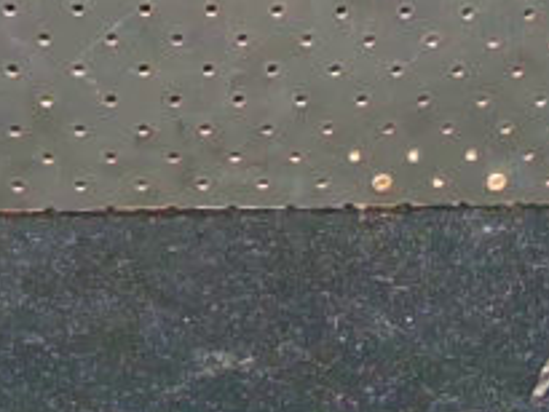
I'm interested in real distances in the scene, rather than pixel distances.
- measured distance the spot at pixel (544, 260) to the spot at pixel (57, 1): 0.220 m.
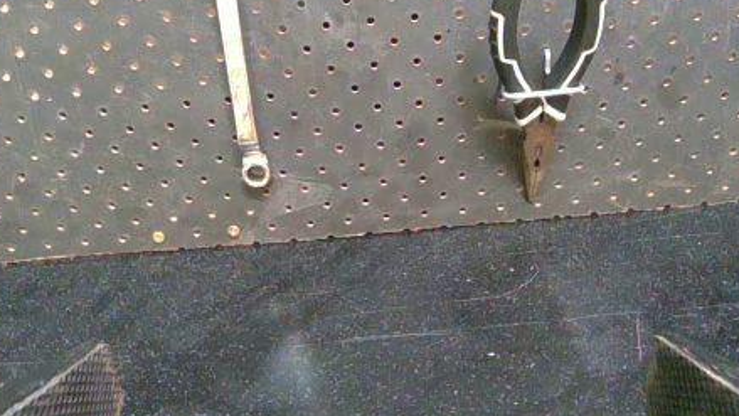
- measured distance the spot at pixel (438, 9) to the spot at pixel (578, 95): 0.105 m.
